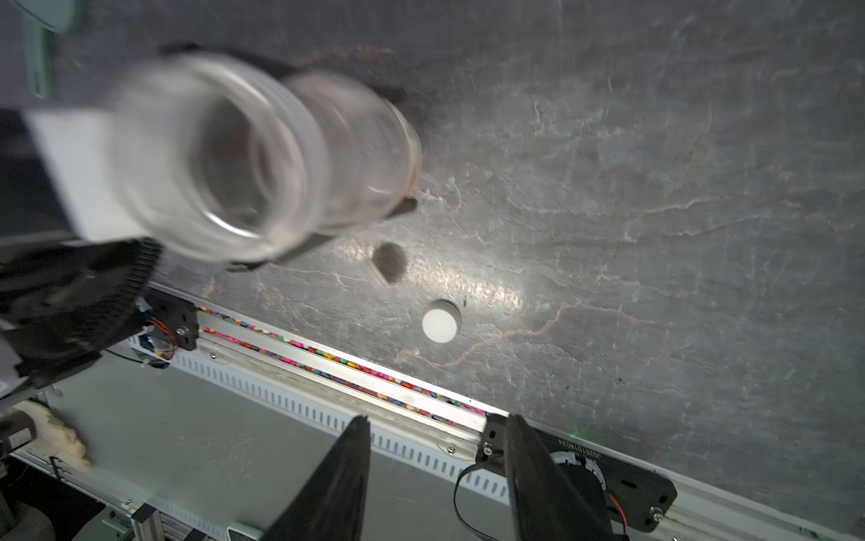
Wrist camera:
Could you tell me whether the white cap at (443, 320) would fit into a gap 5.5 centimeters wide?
yes
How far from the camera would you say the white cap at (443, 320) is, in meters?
0.308
